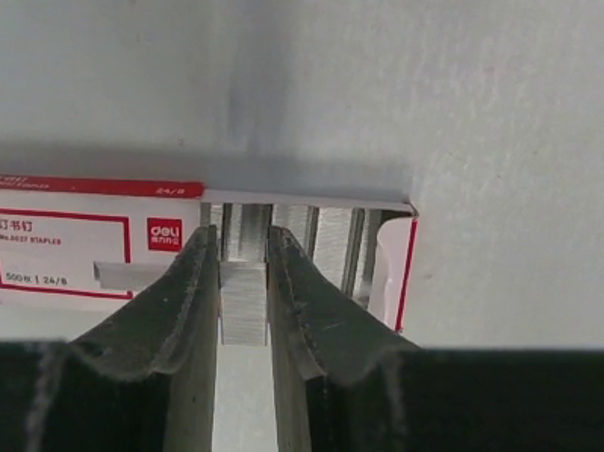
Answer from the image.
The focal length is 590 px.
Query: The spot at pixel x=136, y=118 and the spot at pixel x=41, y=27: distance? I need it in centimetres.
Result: 3.5 centimeters
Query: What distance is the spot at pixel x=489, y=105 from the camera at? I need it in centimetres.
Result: 16.0 centimeters
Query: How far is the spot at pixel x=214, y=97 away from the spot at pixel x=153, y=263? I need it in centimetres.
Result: 5.0 centimeters
